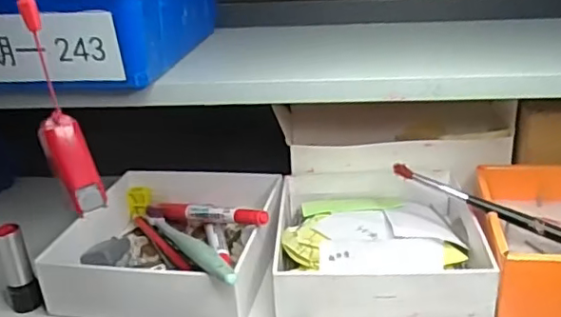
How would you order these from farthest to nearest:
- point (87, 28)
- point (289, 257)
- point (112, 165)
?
point (112, 165), point (289, 257), point (87, 28)

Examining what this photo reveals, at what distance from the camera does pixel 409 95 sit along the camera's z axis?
13.68 inches

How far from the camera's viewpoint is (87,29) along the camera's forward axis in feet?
1.085

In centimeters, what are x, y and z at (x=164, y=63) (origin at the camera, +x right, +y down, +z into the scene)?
(-7.2, -5.9, 36.6)

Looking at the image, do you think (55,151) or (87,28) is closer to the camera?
(55,151)

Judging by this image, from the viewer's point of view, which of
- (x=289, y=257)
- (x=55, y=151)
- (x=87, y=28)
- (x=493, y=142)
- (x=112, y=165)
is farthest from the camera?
(x=112, y=165)

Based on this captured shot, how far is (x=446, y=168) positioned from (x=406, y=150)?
0.033 metres

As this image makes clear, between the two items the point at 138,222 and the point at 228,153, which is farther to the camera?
the point at 228,153

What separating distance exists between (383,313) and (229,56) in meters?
0.210

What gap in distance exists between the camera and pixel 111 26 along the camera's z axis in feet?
1.076

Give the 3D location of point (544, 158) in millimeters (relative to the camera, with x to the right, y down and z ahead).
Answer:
(195, 0, 421)

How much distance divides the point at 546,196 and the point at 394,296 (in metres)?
0.162

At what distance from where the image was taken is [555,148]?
0.415 meters

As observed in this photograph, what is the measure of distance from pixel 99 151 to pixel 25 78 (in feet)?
1.317

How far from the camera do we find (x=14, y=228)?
379mm

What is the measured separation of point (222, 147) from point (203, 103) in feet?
1.506

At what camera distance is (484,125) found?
19.67 inches

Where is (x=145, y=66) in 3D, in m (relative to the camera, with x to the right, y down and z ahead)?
(-0.078, -0.054, 0.343)

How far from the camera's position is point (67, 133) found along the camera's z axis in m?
0.266

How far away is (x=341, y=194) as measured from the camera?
0.450 m

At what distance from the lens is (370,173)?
44.5 centimetres

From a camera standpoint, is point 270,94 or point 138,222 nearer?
point 270,94
